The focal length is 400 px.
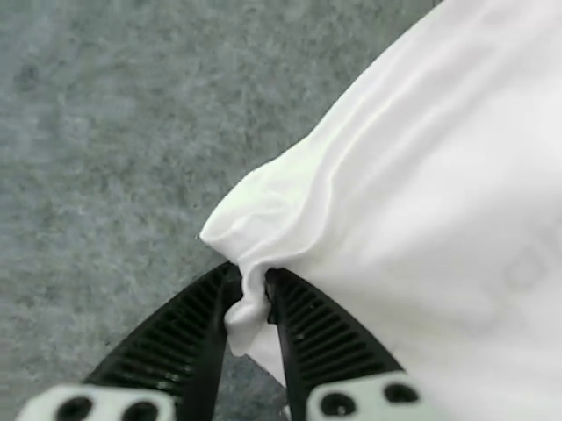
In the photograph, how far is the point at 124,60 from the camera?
11.5 centimetres

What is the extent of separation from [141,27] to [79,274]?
0.076 m

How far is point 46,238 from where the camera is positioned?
120 millimetres

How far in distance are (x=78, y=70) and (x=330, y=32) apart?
74 mm

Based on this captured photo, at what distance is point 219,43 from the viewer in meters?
0.118

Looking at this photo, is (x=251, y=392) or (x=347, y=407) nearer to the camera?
(x=347, y=407)

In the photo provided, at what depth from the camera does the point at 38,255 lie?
0.396 feet

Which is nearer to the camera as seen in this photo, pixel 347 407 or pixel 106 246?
pixel 347 407

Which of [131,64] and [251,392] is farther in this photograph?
[251,392]

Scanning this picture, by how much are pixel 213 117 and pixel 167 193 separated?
27 millimetres

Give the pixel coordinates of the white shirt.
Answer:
(421,175)

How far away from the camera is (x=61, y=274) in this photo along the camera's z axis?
12.3 centimetres

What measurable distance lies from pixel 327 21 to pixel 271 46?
0.019 metres

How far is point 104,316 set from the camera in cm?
12.6

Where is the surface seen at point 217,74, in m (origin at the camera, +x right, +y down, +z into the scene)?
(-0.016, -0.039, 0.120)

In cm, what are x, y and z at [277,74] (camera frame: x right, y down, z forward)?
(0.1, -4.0, 12.2)

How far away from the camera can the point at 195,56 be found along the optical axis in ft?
0.387

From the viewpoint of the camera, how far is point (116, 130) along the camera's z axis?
0.388ft
